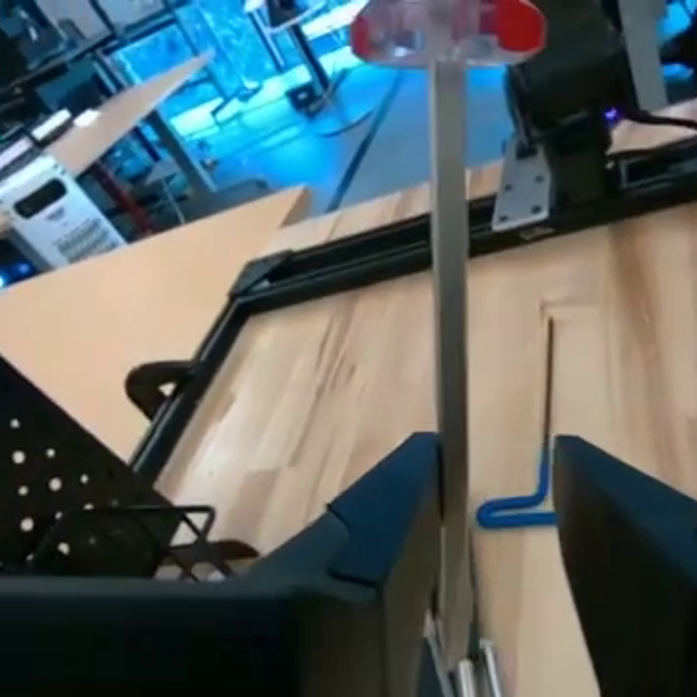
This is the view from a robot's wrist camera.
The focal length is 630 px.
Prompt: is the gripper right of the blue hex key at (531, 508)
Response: No.

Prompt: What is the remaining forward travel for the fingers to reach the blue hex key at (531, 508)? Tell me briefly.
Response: 8.0 inches forward.

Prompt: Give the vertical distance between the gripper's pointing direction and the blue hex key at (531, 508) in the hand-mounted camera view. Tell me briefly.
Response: About 5.7 inches down.

